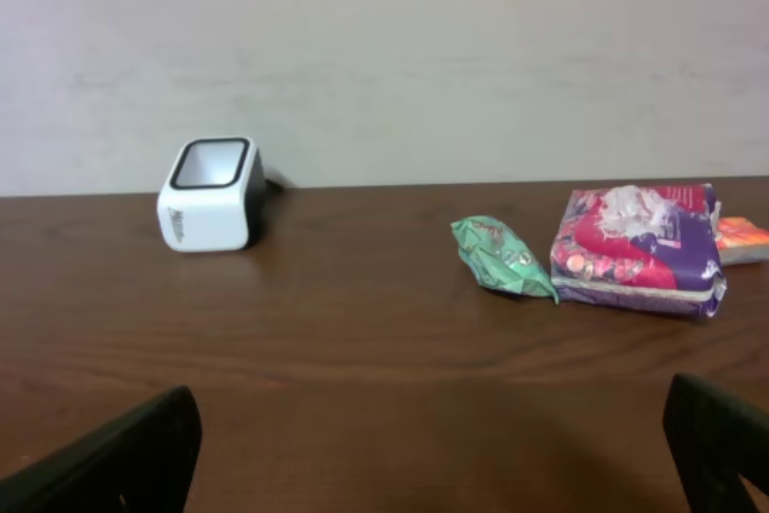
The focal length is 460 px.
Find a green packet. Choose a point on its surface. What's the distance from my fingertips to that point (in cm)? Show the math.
Where the fingertips would meet: at (422, 424), depth ≈ 9.5 cm
Green packet: at (499, 257), depth ≈ 39.4 cm
Ahead = object depth - fingertip depth = 39.4 - 9.5 = 29.9 cm
Right of the fingertips ≈ 6.5 cm
Down from the fingertips ≈ -3.3 cm
Straight-line distance = √(ahead² + right² + down²) = √(29.9² + 6.5² + (-3.3)²) = 30.8 cm
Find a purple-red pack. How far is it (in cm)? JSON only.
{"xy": [634, 251], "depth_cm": 35.9}
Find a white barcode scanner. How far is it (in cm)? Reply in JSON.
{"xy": [214, 191], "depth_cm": 45.3}
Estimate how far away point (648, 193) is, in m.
0.41
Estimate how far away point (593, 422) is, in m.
0.28
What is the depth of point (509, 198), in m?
0.57
